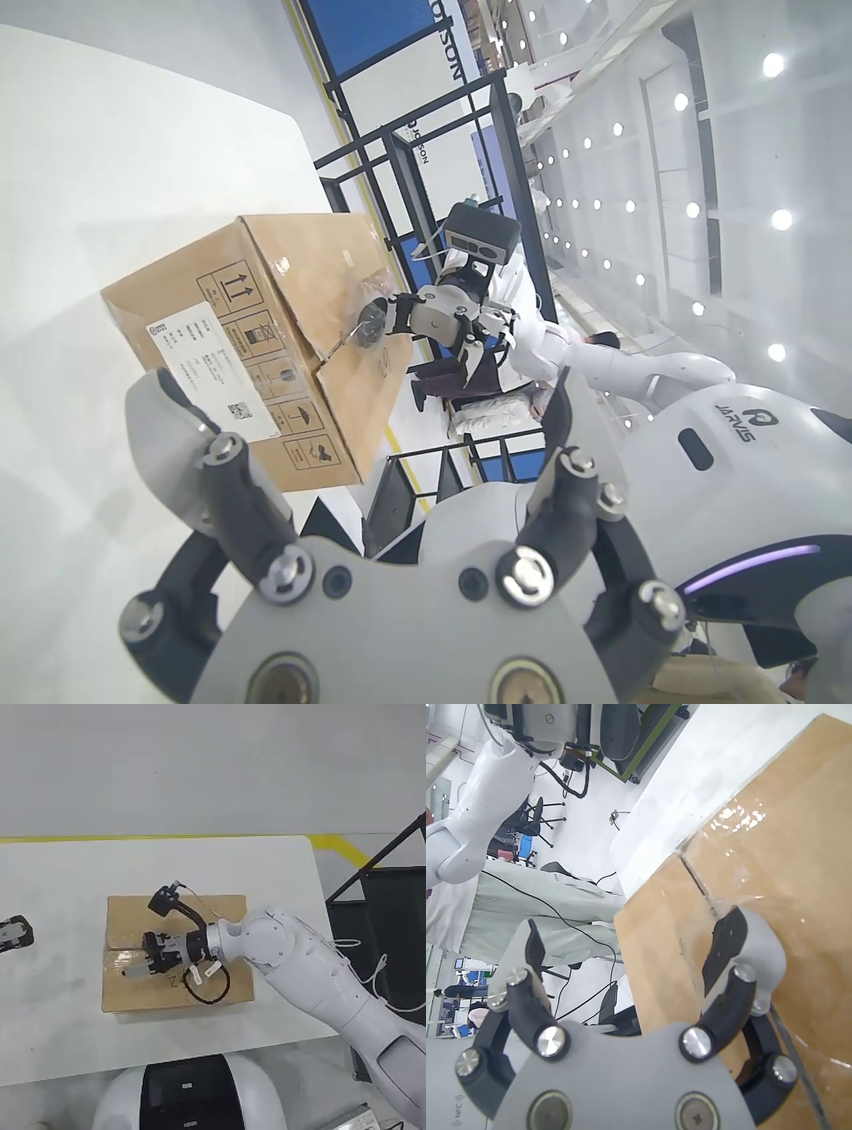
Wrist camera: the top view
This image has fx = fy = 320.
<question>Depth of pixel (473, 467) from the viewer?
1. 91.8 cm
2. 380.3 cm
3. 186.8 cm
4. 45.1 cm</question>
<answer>2.</answer>
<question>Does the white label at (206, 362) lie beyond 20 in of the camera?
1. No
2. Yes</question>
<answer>1.</answer>
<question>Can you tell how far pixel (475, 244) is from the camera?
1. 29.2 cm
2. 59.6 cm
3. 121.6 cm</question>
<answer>1.</answer>
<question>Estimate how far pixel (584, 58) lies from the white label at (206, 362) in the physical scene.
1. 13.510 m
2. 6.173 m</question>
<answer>2.</answer>
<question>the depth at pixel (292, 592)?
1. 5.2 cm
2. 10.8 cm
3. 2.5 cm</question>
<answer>1.</answer>
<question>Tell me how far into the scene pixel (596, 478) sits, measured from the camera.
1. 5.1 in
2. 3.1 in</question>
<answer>2.</answer>
